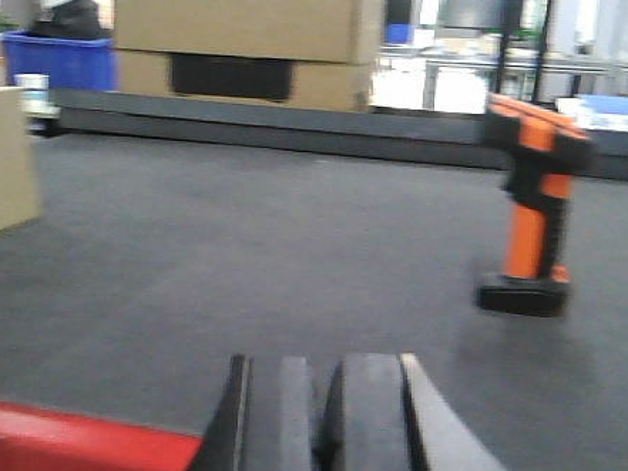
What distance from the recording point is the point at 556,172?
1.785 ft

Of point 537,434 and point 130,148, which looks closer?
point 537,434

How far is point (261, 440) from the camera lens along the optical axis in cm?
9.4

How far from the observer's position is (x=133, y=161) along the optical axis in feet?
3.761

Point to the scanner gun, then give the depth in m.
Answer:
[533, 212], 0.565 m

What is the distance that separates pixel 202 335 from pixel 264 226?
289 mm

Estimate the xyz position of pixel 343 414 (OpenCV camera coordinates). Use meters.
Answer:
(0.004, 0.026, 0.101)

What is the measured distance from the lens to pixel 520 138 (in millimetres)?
534

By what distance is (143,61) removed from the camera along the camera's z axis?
4.245 feet

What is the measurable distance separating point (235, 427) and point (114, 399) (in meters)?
0.389

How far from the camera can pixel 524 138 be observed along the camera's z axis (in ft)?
1.750

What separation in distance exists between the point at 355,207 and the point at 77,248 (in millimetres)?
355

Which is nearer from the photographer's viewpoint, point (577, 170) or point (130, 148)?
point (577, 170)

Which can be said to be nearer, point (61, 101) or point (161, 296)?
point (161, 296)

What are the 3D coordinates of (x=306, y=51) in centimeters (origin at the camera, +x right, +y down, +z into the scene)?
(-1.1, -31.8, 121.2)

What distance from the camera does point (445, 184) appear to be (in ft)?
3.445

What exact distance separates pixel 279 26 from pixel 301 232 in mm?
539

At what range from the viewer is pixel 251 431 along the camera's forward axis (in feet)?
0.317
